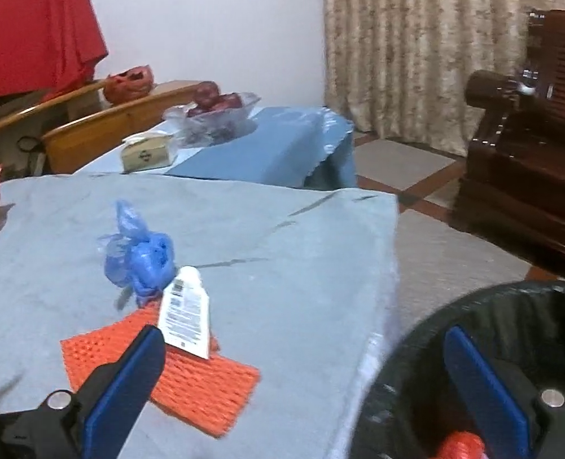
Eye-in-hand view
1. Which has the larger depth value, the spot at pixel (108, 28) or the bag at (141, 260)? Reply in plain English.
Looks like the spot at pixel (108, 28).
